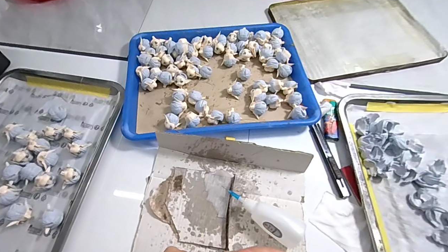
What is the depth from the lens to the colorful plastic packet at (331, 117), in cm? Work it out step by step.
Edges: (328, 99), (331, 139)
True size parallel to the image plane ≈ 7.0 cm
Size in pixels = √((331 − 328)² + (139 − 99)²) = 40 px
Focal length ≈ 230 px
Depth = focal length × true size ÷ size in pixels = 230 × 7.0 ÷ 40 = 40.2 cm
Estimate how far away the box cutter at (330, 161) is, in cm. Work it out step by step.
Edges: (314, 124), (347, 198)
True size parallel to the image plane ≈ 12.8 cm
Size in pixels = √((347 − 314)² + (198 − 124)²) = 81 px
Depth = focal length × true size ÷ size in pixels = 230 × 12.8 ÷ 81 = 36.3 cm
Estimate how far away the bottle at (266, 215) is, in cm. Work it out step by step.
Edges: (228, 192), (304, 238)
True size parallel to the image plane ≈ 12.1 cm
Size in pixels = √((304 − 228)² + (238 − 192)²) = 89 px
Depth = focal length × true size ÷ size in pixels = 230 × 12.1 ÷ 89 = 31.3 cm
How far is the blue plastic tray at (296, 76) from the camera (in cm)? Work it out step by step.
Edges: (120, 126), (319, 107)
True size parallel to the image plane ≈ 37.5 cm
Size in pixels = √((319 − 120)² + (126 − 107)²) = 200 px
Depth = focal length × true size ÷ size in pixels = 230 × 37.5 ÷ 200 = 43.1 cm
